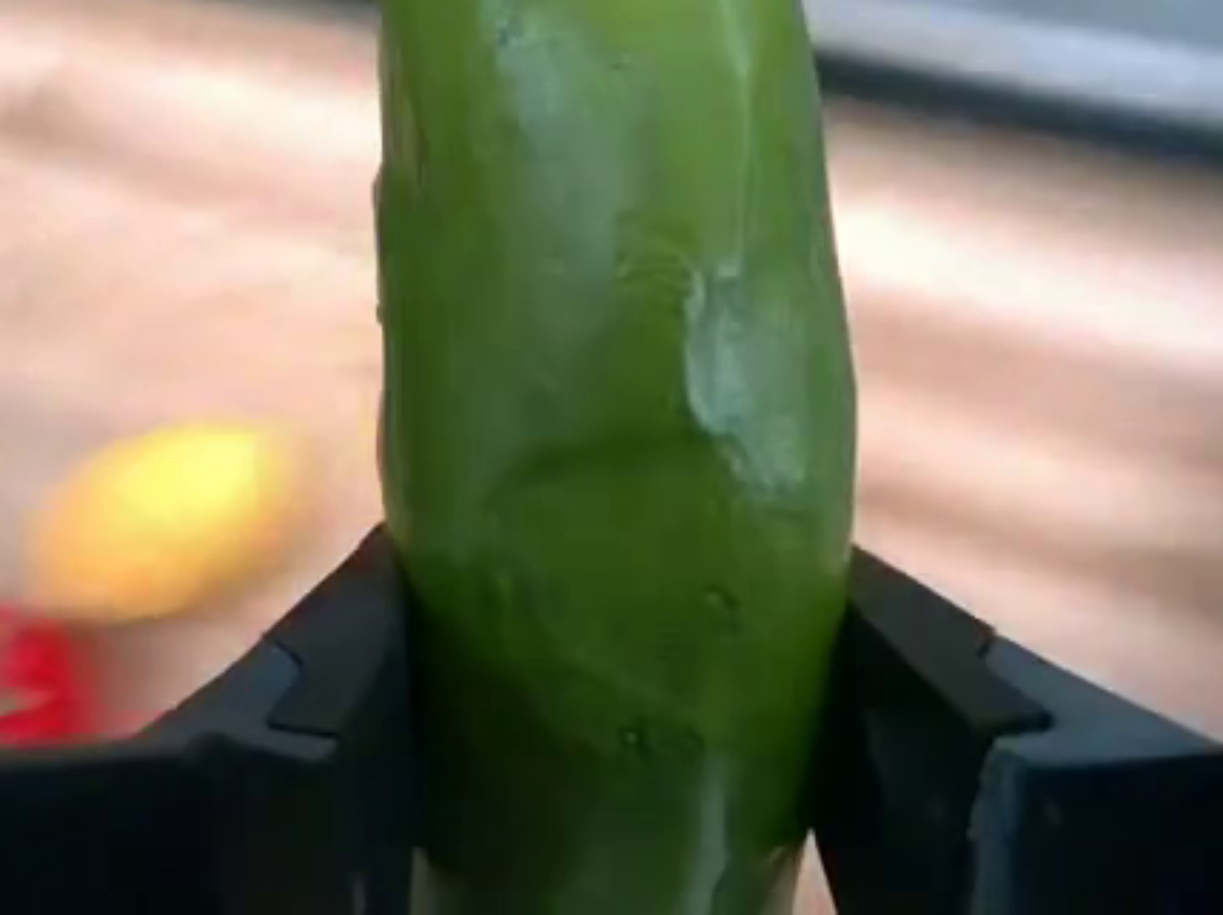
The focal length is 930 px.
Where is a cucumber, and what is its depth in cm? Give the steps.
Position in the image: (617, 406)
Opposite edges: (383, 401), (853, 401)
Span in pixels = 853 - 383 = 470 px
Real span ≈ 3.9 cm
Distance from the camera = focal length · real span / span in pixels = 930 · 3.9 / 470 = 7.7 cm
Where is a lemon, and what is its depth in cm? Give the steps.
Position in the image: (161, 528)
Opposite edges: (33, 540), (296, 503)
Span in pixels = √((296 - 33)² + (540 - 503)²) = 266 px
Real span ≈ 8.3 cm
Distance from the camera = focal length · real span / span in pixels = 930 · 8.3 / 266 = 29.0 cm
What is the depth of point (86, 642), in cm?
32.4
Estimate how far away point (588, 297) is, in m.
0.07
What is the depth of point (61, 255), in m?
0.38
